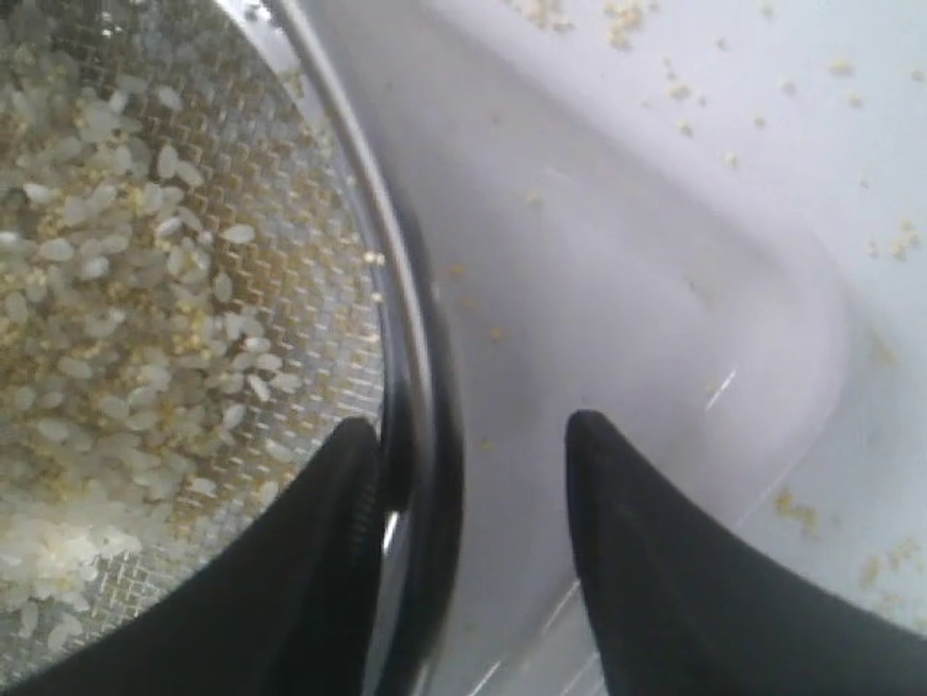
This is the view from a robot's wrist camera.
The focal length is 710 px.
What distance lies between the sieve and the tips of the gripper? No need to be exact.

72 mm.

